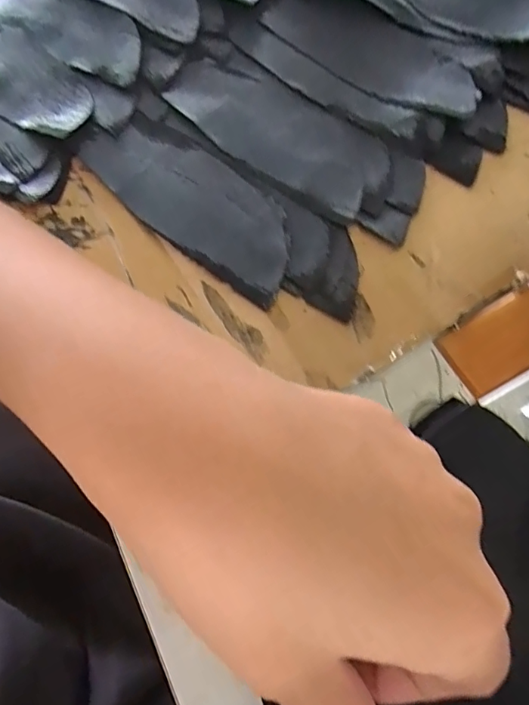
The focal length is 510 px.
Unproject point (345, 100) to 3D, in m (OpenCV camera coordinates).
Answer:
(0.042, -0.131, 0.264)

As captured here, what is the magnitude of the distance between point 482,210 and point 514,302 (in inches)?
1.93

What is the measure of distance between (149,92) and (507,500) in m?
0.257

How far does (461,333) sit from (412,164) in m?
0.091

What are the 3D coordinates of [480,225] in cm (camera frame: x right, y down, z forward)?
(9.9, -5.9, 23.4)

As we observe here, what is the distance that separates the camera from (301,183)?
0.795 feet

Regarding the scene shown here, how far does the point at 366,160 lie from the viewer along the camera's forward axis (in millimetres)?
249

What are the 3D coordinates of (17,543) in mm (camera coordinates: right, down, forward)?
(-174, 134, 359)

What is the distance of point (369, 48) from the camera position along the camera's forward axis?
0.915ft

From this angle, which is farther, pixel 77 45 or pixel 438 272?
pixel 77 45

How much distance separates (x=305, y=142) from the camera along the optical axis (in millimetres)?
255

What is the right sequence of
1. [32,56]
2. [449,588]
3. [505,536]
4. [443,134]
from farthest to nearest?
1. [32,56]
2. [443,134]
3. [505,536]
4. [449,588]

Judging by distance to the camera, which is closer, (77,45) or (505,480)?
(505,480)

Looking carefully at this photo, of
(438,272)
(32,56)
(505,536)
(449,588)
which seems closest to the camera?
(449,588)

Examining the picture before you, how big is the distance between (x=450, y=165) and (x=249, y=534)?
0.215 m

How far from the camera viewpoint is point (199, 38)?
0.286 m

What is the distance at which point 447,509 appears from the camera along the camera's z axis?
0.379 ft

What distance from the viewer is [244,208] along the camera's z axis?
0.787ft

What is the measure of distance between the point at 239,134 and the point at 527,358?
0.171 m

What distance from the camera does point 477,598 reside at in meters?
0.102

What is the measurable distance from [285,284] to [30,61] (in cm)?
20.2

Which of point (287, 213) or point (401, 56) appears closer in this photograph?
point (287, 213)

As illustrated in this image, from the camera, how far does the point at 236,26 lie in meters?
0.291
